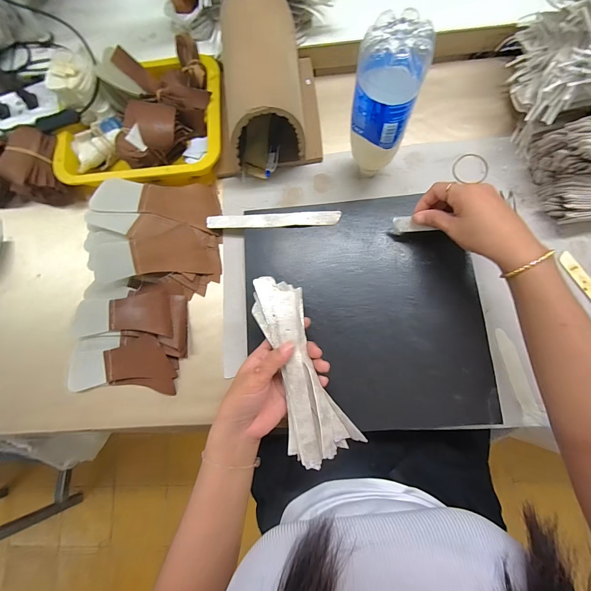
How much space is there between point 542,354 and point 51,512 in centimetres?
141.1

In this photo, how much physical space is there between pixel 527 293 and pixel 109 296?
0.511 meters

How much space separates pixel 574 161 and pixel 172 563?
25.20 inches

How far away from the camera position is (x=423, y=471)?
1.322 feet

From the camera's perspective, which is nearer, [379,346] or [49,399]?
[379,346]

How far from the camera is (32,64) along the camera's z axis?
1.667ft

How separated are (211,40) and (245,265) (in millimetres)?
349

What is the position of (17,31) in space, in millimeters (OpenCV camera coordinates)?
(-450, -428, 494)

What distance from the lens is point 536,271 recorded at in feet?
0.950

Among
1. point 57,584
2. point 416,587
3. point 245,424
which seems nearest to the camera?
point 416,587

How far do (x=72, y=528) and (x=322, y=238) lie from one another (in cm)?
139.7

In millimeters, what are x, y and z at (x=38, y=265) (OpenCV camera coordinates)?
(-402, -48, 477)

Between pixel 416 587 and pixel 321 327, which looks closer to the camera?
pixel 416 587

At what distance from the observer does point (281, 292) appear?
34.0 cm

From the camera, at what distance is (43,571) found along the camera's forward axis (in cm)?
106.0

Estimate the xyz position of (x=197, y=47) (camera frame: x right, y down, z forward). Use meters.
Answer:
(-0.146, -0.373, 0.457)

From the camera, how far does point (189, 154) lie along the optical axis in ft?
1.576

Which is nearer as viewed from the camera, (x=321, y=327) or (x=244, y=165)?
(x=321, y=327)

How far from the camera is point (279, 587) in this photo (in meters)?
0.207

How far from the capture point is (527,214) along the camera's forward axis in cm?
42.2

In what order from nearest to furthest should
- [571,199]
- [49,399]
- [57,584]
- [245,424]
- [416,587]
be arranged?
[416,587] → [245,424] → [571,199] → [49,399] → [57,584]

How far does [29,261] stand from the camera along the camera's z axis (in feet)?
1.569

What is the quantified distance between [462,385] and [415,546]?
208mm
